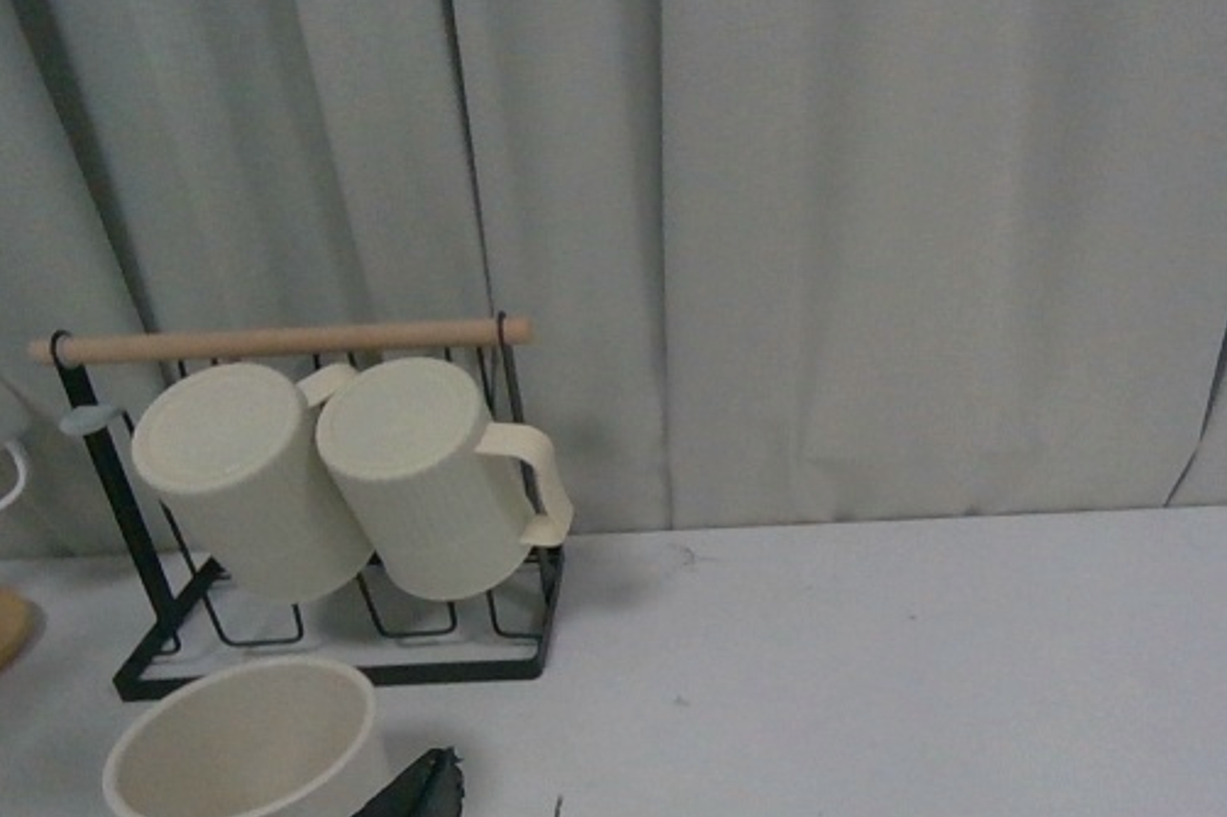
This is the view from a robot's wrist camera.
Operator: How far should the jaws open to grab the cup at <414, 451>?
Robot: ~8.7 cm
